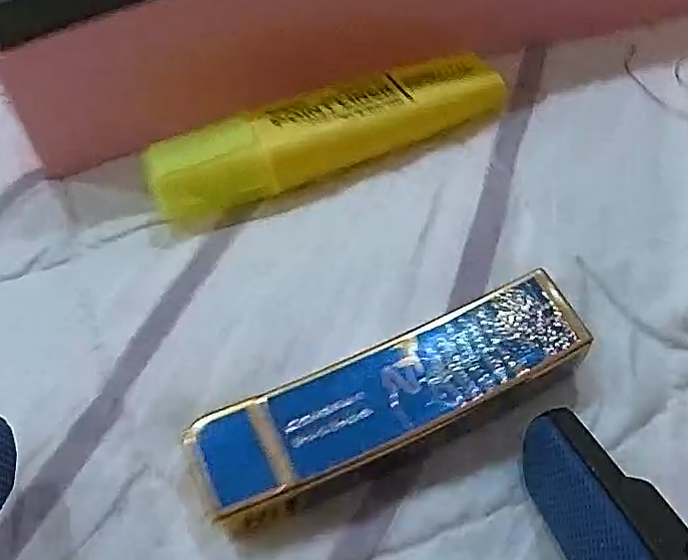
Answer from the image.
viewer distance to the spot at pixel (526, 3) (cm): 17.5
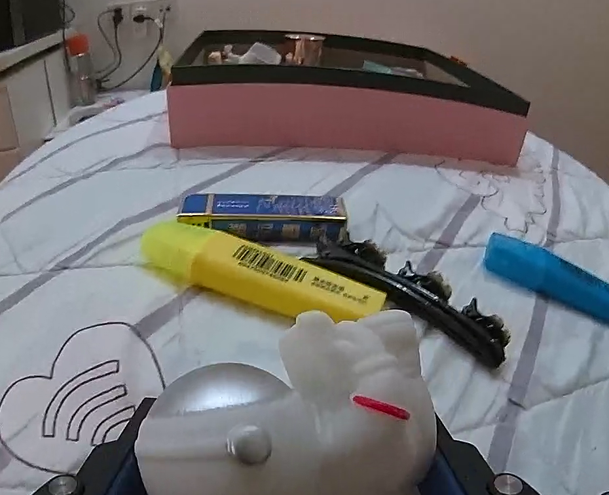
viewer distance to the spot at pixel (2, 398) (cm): 10.2
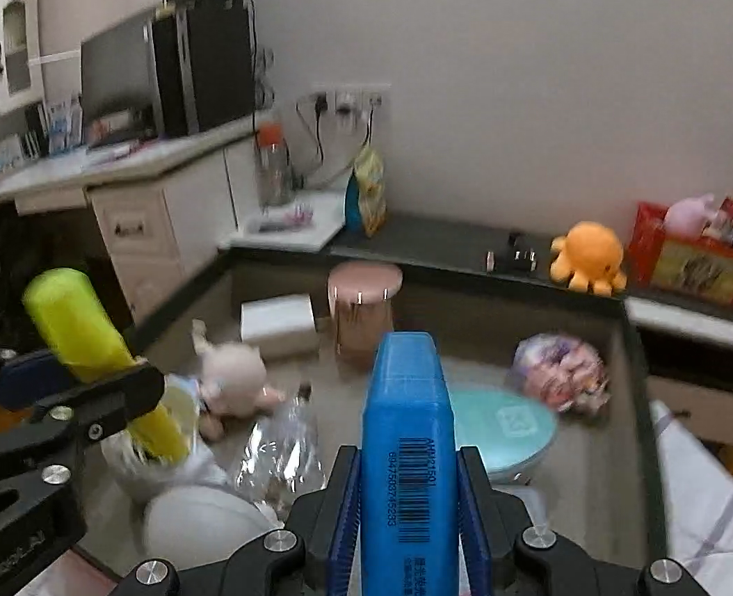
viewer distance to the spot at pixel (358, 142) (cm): 121.7
